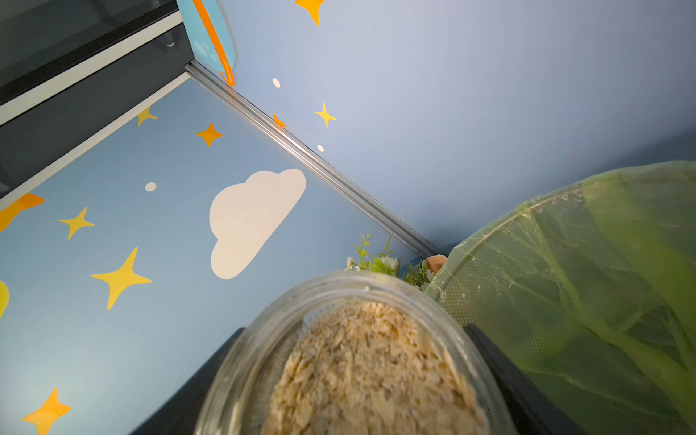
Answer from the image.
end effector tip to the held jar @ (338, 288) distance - 2.7 cm
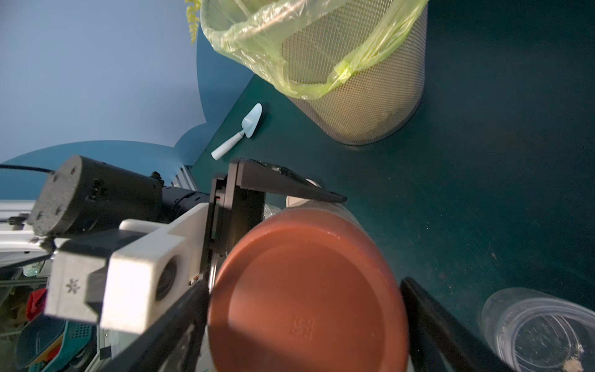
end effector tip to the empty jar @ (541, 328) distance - 31.1 cm
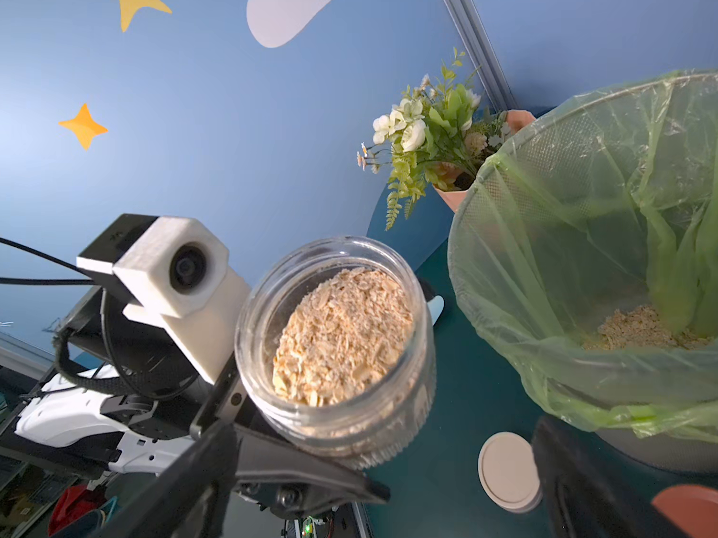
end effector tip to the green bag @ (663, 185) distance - 36.8 cm
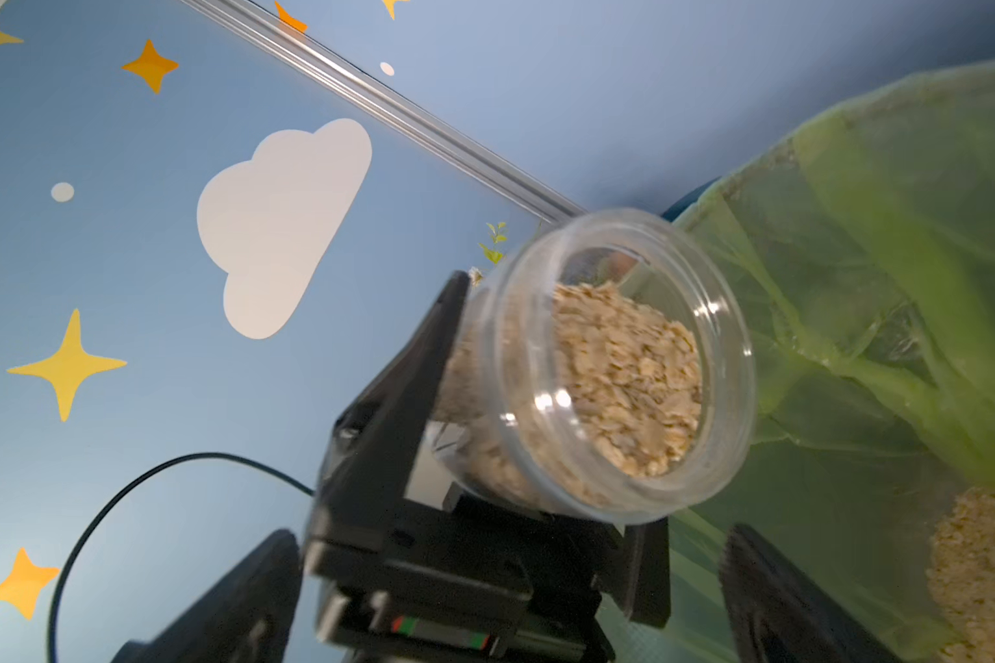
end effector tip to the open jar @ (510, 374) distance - 3.8 cm
